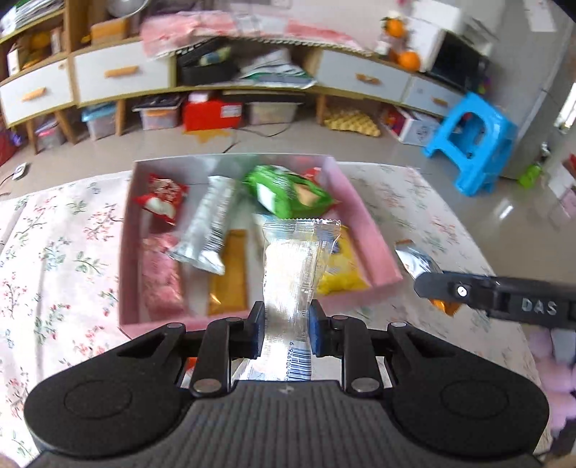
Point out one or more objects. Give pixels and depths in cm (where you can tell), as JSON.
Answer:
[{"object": "yellow packet", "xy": [340, 274], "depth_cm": 25.4}, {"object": "clear-wrapped pale snack bar", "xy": [293, 277]}, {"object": "flat orange-brown packet", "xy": [230, 274], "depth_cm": 23.8}, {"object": "silver stick packet", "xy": [211, 223], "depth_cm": 23.6}, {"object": "green bag", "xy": [288, 191], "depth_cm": 24.6}, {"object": "pink box", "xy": [374, 234], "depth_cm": 27.6}]

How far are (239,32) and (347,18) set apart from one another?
0.487m

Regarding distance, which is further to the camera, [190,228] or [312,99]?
[312,99]

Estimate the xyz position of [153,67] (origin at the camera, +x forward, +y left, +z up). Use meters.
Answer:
(0.684, 0.449, 0.606)

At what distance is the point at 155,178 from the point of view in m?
0.276

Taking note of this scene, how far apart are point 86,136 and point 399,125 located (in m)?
1.511

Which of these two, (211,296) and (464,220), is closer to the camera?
(211,296)

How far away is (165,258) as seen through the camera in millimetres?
217

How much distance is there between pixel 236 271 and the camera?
0.794 ft

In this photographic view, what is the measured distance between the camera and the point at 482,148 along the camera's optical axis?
0.943 metres

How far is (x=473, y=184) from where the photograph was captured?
1.051m

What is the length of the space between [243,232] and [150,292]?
0.116 metres

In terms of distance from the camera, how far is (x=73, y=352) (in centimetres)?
16.9

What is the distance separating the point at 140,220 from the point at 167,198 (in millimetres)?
38

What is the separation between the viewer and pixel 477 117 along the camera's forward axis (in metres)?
1.117

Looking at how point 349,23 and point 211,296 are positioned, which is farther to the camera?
point 349,23

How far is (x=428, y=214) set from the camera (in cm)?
38.7

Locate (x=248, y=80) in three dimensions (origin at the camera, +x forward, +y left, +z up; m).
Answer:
(0.841, 0.134, 0.601)
